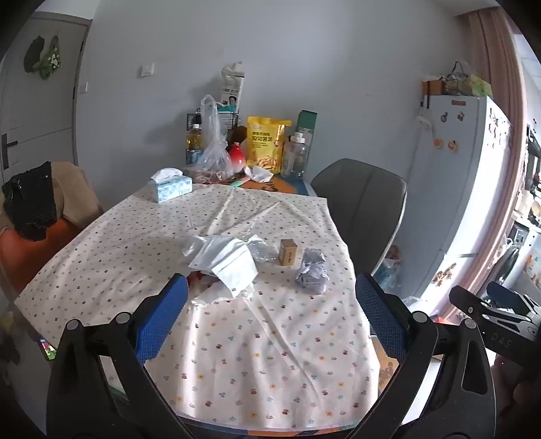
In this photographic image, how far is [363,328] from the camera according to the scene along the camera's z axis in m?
0.280

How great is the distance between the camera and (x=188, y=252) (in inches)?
12.71

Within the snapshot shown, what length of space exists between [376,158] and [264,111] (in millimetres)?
735

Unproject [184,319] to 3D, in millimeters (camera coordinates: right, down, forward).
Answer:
(-125, 150, 257)

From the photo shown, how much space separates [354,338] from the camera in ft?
0.861

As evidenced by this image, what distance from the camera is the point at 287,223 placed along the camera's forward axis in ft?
1.902

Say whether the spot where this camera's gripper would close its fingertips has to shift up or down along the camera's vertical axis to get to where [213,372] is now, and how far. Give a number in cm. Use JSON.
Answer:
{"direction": "down", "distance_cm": 16.0}

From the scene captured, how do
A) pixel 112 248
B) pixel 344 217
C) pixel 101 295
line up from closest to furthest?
pixel 101 295 < pixel 112 248 < pixel 344 217

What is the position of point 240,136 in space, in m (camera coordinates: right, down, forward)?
(-0.161, -0.432, 1.069)

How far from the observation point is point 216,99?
40.76 inches

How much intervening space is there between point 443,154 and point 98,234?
4.952ft

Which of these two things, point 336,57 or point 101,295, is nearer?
point 101,295

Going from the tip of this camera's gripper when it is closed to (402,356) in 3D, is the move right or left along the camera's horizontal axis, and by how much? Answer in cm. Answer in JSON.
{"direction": "right", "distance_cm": 5.1}

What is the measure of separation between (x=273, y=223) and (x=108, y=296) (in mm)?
446

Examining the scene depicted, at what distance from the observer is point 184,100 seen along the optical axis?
1.046 m

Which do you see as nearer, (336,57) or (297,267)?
(297,267)

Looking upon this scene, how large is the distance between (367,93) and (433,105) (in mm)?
445

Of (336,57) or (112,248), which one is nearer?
(112,248)

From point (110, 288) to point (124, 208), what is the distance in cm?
34.9

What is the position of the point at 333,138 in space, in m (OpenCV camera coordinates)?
(0.368, -0.453, 1.116)

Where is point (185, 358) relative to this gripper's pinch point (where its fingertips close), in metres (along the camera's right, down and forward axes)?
(-0.109, 0.148, 0.075)

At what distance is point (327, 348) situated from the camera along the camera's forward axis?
0.815 ft

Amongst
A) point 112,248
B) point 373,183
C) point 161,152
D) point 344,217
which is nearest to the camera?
point 112,248

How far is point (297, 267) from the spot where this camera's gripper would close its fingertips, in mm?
297

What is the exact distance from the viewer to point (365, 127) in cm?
106.8

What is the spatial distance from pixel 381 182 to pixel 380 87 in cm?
66.9

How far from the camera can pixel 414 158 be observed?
1.083 m
